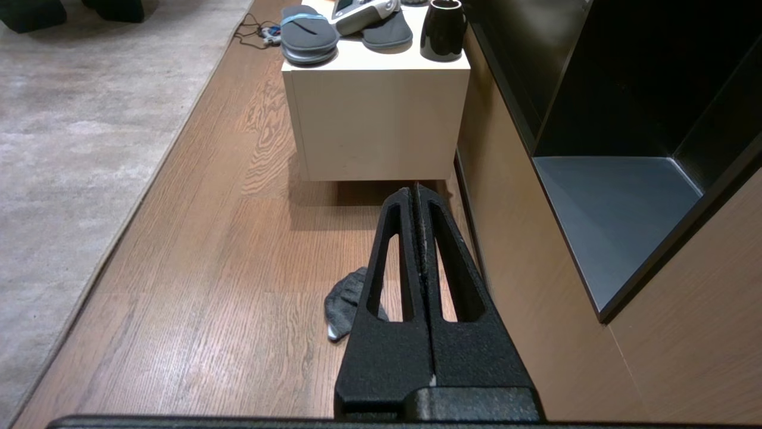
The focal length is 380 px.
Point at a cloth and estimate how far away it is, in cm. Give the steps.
Location: (349, 298)
Endpoints: (331, 340), (349, 274)
Size in the image = √((349 − 331)² + (340 − 274)²) = 68 px
True size ≈ 14.6 cm
Distance = focal length × true size ÷ size in the image = 380 × 14.6 ÷ 68 = 81.6 cm
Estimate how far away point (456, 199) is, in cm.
109.8
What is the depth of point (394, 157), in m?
0.921
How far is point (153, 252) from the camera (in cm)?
94.2
